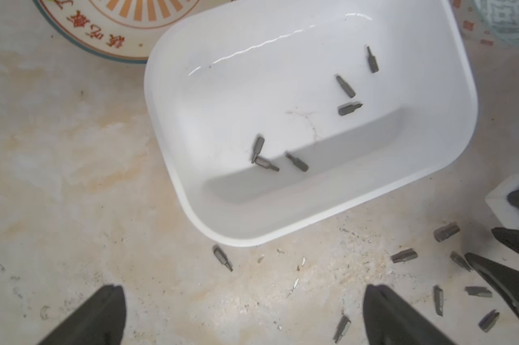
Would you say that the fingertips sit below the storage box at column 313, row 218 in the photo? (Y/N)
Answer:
Y
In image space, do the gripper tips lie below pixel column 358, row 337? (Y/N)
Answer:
N
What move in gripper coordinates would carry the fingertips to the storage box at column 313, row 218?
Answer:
0.058 m right, 0.052 m down and 0.088 m forward
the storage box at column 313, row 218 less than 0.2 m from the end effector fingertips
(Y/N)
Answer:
Y
